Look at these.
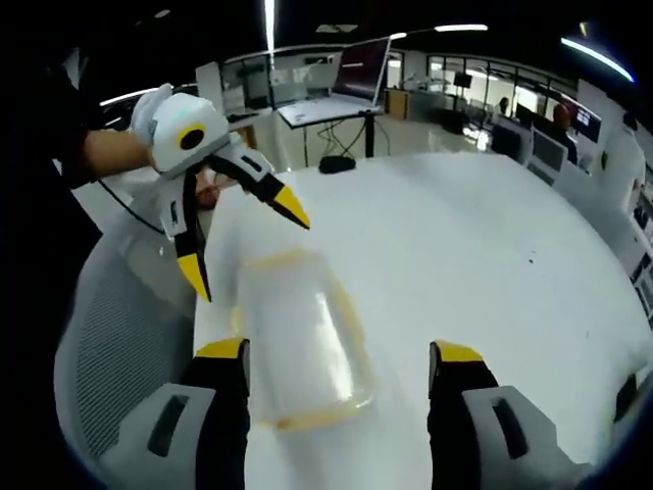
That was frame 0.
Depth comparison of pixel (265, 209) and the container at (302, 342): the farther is pixel (265, 209).
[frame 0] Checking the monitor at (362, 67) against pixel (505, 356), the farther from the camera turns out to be the monitor at (362, 67).
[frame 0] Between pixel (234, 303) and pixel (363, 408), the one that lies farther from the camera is pixel (234, 303).
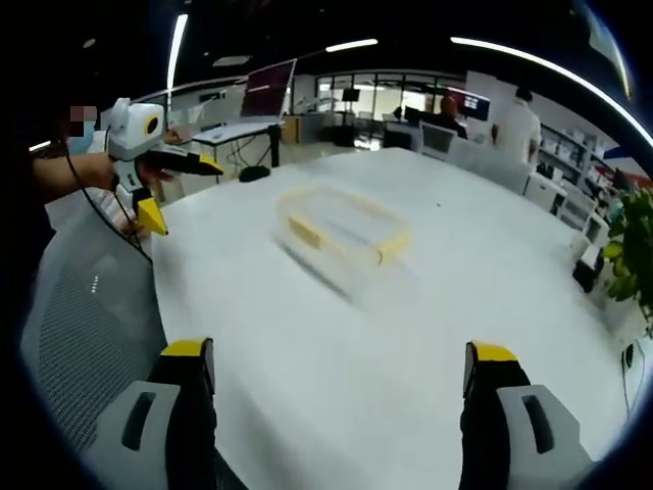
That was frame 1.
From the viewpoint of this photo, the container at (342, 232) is 36.9 centimeters away.
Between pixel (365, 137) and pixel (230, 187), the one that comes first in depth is pixel (230, 187).
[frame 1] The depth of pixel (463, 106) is 228.9 centimeters.
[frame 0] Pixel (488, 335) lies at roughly 21.7 centimeters from the camera.
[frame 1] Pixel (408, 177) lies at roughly 64.9 centimeters from the camera.
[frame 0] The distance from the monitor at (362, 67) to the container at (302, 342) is 76.3 centimeters.
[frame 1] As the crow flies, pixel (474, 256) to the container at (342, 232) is 24.5 centimeters.
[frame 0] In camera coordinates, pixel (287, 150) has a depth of 210.5 centimeters.
